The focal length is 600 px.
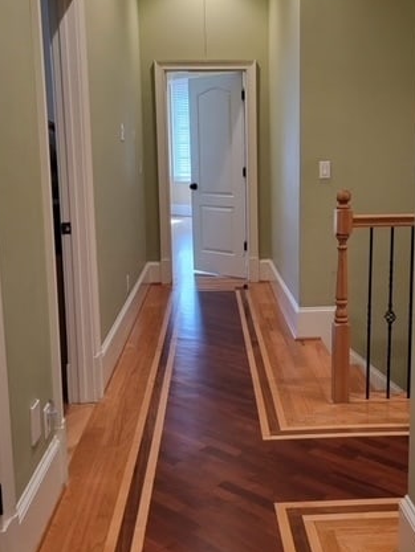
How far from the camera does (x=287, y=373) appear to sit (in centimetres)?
363

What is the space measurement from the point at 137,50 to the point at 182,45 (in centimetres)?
44

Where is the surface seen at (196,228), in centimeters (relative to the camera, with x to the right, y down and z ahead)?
(-11, -53, 657)

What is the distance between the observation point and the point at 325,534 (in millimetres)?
2144

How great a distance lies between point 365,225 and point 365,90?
131cm

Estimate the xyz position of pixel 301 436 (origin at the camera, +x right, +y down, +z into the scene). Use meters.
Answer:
(0.45, 0.76, 2.87)

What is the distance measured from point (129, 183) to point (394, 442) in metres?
2.93

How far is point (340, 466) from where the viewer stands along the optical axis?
259cm

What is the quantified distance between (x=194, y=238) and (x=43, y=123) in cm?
438

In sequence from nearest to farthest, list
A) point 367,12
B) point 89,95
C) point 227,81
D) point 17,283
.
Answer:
point 17,283, point 89,95, point 367,12, point 227,81

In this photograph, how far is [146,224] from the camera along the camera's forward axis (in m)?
6.01

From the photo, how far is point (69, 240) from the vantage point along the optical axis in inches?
121

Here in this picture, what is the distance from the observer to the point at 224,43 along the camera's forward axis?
5645 millimetres

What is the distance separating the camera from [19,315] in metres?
2.00

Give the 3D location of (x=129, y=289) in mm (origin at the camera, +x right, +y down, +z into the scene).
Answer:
(-601, 100, 4655)

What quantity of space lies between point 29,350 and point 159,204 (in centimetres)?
403

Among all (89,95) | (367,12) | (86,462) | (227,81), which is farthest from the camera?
(227,81)

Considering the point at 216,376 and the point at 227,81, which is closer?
the point at 216,376

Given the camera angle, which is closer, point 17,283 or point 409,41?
point 17,283

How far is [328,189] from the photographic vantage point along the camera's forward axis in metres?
4.10

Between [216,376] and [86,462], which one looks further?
[216,376]

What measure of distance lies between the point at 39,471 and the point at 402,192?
3.03m

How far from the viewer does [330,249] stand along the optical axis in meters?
4.17
